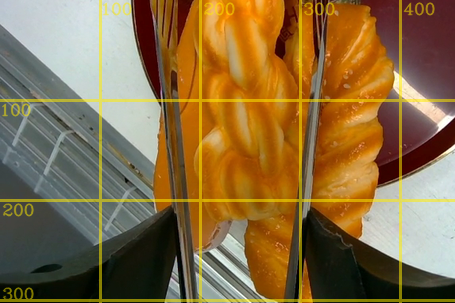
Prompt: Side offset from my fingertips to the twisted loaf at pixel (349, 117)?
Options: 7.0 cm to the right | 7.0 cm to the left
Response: 7.0 cm to the right

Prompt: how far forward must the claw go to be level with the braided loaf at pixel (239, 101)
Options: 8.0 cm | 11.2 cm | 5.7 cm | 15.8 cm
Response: 8.0 cm

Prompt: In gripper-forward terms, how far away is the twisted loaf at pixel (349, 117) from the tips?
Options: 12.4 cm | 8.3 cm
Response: 8.3 cm

